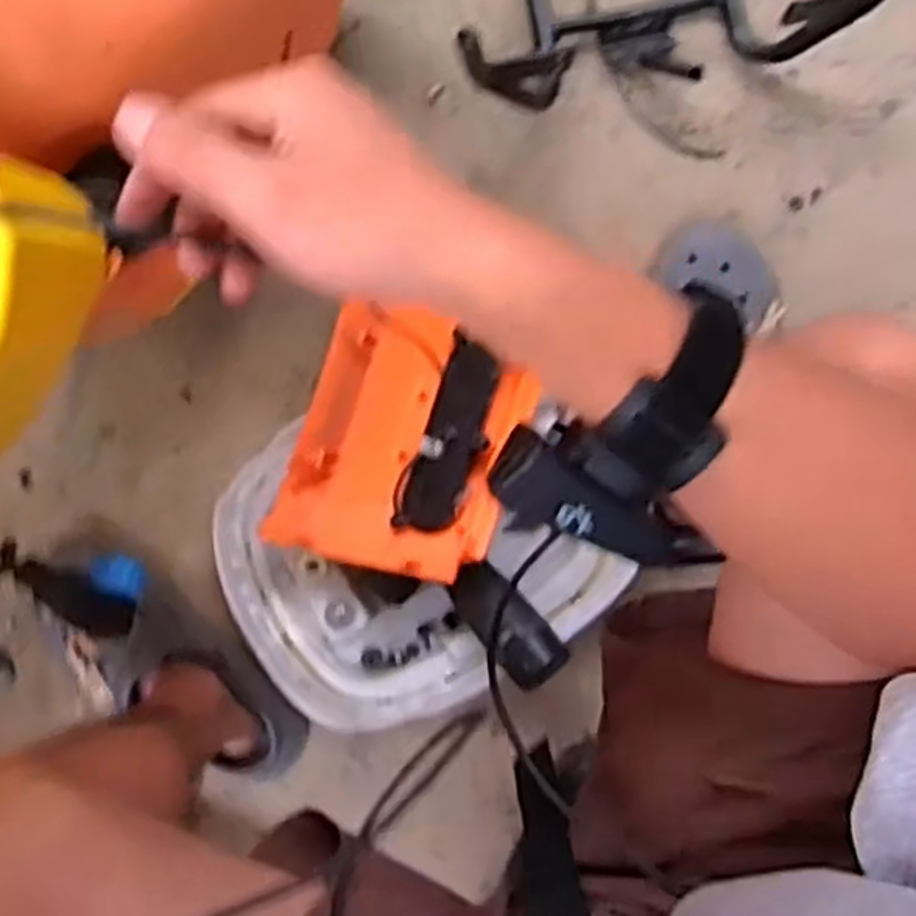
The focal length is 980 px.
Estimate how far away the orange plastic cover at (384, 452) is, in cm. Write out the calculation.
Edge pixels: (449, 317), (362, 567)
Real size ≈ 20.9 cm
Size in pixels = √((449 − 362)² + (567 − 317)²) = 265 px
Distance = focal length × real size ÷ size in pixels = 980 × 20.9 ÷ 265 = 77.3 cm
